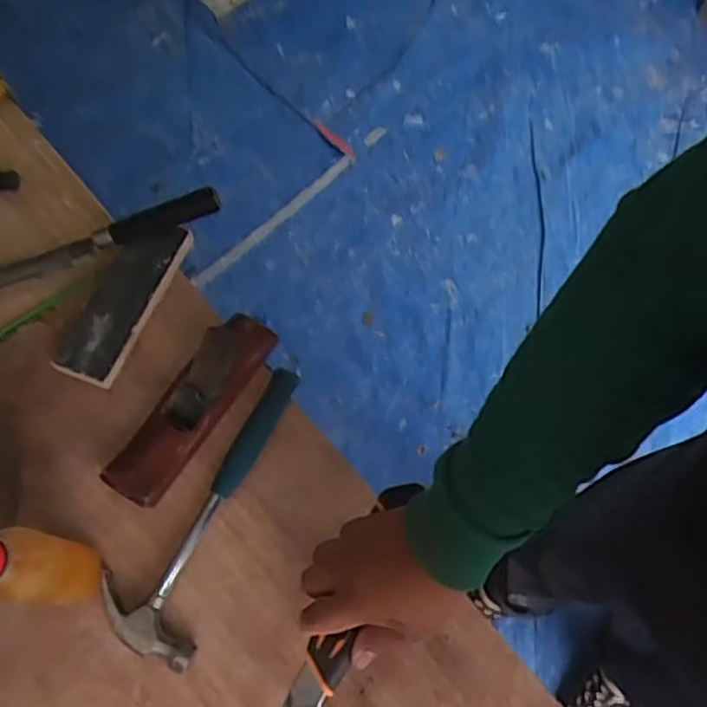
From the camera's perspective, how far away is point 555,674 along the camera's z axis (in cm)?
113.0

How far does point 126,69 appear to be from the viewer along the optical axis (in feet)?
5.03

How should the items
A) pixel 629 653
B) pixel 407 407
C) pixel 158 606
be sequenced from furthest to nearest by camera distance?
pixel 407 407 → pixel 629 653 → pixel 158 606

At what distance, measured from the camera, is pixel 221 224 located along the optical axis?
1427 mm

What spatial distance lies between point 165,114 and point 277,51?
1.031ft

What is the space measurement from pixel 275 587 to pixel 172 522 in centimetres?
10.8

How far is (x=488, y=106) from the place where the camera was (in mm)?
1536

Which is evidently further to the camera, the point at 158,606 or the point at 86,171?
the point at 86,171

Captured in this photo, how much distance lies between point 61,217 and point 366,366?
2.279 ft

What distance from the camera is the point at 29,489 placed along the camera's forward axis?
59.5cm

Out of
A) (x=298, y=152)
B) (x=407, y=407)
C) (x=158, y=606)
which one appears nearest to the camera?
(x=158, y=606)

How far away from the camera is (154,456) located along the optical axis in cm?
58.5

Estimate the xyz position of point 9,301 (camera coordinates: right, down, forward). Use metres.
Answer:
(-0.344, -0.052, 0.674)

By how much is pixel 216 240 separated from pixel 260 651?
100.9cm

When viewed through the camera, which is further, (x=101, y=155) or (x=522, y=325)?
(x=101, y=155)

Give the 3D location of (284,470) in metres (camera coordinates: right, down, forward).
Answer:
(-0.062, 0.104, 0.605)

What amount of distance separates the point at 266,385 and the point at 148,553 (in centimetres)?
17.6

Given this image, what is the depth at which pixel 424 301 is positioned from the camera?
134.5 cm

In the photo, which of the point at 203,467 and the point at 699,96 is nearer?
the point at 203,467

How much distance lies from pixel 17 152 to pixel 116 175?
2.711ft

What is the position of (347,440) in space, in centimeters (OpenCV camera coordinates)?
(-1.0, 16.0, 124.1)

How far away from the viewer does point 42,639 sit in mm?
552

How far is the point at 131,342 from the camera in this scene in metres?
0.63
